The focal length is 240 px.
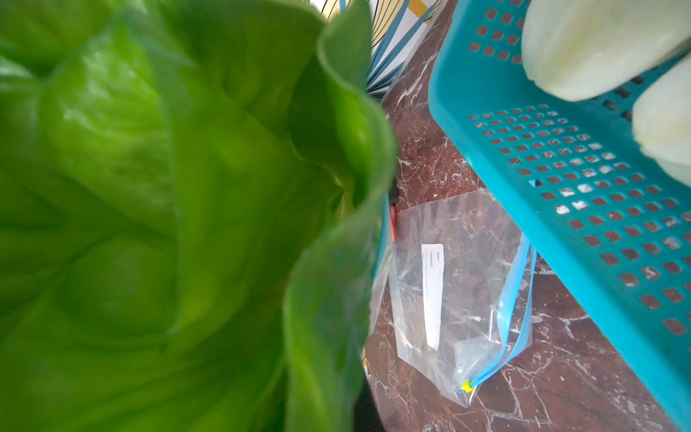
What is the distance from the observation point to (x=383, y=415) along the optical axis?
1.885 ft

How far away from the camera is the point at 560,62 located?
0.158 metres

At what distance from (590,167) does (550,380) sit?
0.195 metres

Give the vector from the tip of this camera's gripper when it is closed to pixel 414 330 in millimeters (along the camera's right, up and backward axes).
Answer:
(136, -151, -349)

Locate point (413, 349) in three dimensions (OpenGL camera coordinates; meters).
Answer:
(0.137, -0.235, -0.449)

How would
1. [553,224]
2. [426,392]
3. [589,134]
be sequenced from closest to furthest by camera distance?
[553,224], [589,134], [426,392]

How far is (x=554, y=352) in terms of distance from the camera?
0.754 feet

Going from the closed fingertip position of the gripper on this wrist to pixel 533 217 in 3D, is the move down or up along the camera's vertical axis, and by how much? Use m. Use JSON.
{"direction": "up", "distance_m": 0.048}

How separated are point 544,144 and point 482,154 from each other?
2.07 inches

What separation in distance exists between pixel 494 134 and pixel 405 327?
1.275ft

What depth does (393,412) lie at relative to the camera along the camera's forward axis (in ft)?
1.730

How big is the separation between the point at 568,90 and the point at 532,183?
64 mm

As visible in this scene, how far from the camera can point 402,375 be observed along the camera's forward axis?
487mm

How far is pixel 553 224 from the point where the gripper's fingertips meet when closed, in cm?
13.8

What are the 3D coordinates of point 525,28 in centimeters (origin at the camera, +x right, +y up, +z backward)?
(13.5, 12.4, -17.5)

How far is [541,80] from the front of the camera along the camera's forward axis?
0.175 m

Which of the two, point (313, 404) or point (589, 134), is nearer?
point (313, 404)

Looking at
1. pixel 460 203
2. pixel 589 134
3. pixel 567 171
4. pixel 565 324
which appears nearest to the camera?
pixel 567 171

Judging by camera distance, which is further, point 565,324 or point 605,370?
point 565,324

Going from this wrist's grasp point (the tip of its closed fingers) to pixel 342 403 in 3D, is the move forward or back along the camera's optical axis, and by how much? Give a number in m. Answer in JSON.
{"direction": "back", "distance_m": 0.032}

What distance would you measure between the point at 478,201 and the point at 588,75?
0.561 ft

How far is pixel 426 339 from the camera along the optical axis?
411mm

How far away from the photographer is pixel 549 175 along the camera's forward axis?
164 millimetres

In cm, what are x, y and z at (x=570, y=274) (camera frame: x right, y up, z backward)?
(12.1, -3.1, -12.7)

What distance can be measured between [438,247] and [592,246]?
9.84 inches

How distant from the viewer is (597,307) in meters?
0.117

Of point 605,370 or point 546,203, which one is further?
point 605,370
